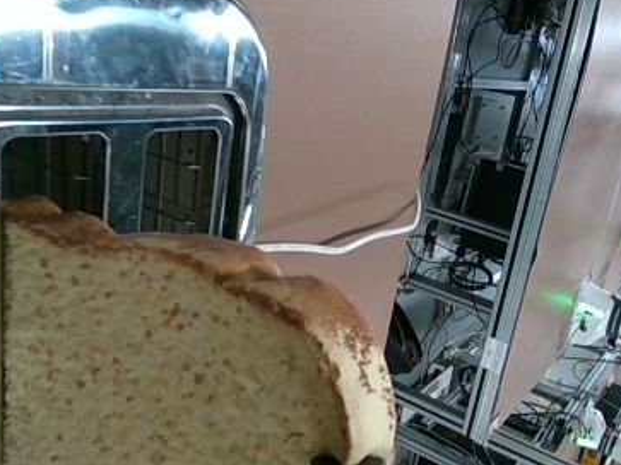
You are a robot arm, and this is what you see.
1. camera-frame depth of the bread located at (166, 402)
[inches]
The camera is 7.3 in from the bread located at (166, 402).
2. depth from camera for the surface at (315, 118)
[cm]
It's 61.3 cm away.
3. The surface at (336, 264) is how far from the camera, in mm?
718 mm or so.
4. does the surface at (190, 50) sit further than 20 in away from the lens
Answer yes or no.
no
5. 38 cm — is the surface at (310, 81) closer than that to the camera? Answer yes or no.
no
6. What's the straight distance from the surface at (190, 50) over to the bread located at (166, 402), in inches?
Straight line: 4.8 in.
